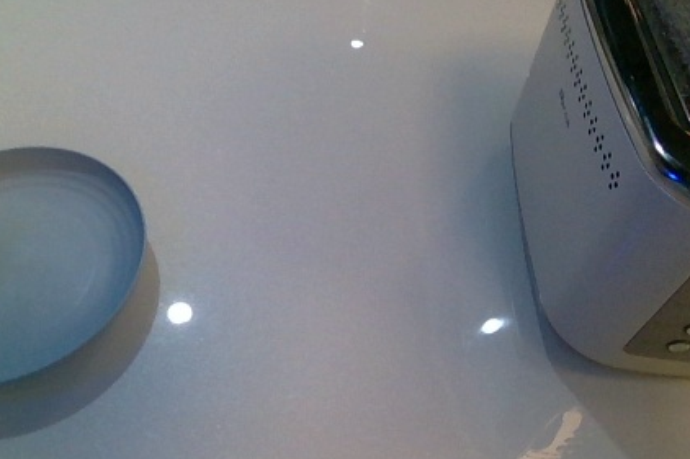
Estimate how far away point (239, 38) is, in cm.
73.1
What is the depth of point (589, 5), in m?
0.386
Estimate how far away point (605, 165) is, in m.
0.342
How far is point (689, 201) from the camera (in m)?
0.298
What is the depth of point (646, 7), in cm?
37.0
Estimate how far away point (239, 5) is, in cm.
69.2
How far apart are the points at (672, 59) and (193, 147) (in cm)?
36.9
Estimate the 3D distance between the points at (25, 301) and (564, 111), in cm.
39.0
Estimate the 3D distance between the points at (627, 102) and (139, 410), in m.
0.348
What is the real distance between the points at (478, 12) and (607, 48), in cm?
35.1
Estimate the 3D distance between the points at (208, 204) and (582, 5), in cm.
30.6
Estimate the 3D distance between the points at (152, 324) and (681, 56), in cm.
36.3
